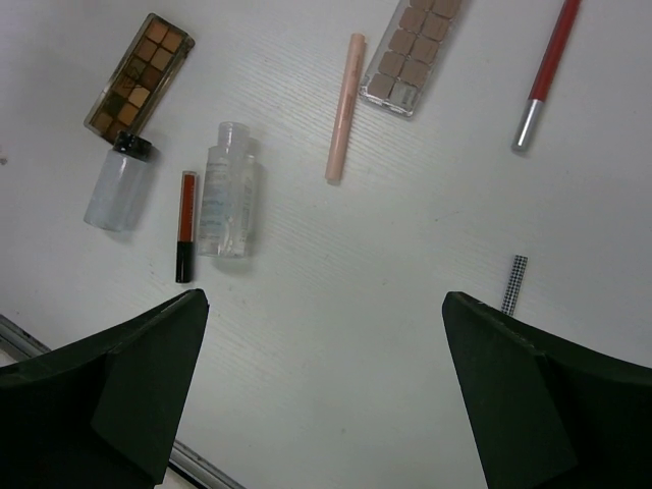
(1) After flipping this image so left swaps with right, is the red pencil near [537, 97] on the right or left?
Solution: left
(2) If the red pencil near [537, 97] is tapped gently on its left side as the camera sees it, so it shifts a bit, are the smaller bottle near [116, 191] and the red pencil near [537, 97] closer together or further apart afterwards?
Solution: further apart
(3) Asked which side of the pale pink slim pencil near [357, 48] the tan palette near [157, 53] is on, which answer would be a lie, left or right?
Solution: right
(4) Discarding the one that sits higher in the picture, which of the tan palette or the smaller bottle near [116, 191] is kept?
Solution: the smaller bottle
